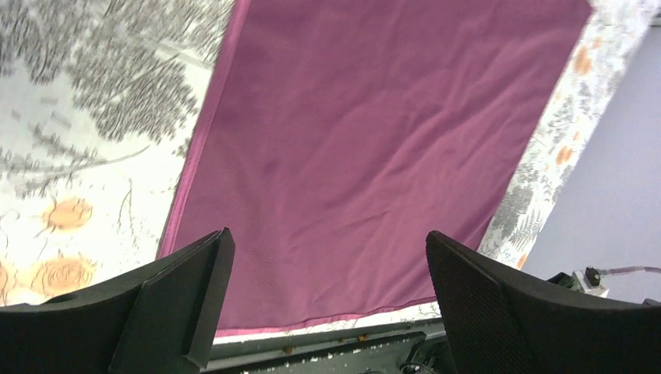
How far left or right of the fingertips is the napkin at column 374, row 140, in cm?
Maybe 4.1 centimetres to the right.
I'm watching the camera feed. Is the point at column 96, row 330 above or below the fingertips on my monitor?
In the frame, the point at column 96, row 330 is below the fingertips.
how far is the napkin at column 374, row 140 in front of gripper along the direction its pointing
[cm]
15.1 centimetres or so.
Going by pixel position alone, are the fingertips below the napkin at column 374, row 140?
Yes.
